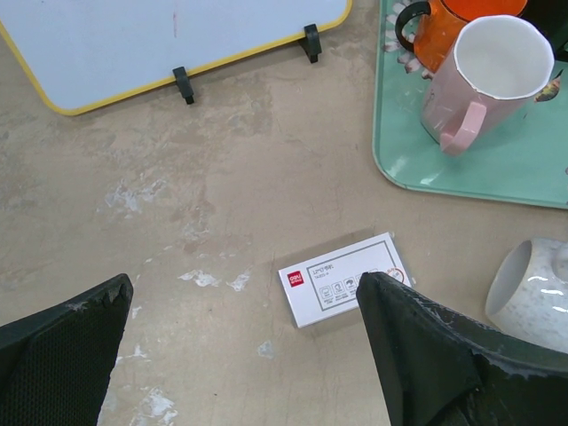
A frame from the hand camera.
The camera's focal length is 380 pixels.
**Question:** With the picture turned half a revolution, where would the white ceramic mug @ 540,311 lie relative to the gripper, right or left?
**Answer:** left

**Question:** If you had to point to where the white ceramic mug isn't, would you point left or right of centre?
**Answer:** left

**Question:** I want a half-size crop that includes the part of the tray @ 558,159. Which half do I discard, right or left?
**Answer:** left

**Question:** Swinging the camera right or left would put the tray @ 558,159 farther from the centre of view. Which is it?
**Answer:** left

